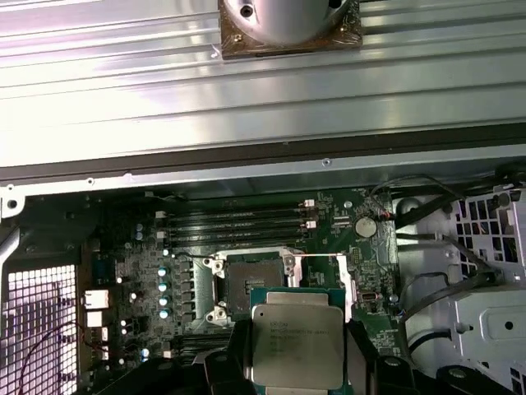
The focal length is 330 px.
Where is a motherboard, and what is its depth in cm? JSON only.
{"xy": [186, 261], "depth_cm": 32.6}
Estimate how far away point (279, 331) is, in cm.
14.9
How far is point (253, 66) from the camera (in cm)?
37.5
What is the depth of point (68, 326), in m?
0.287
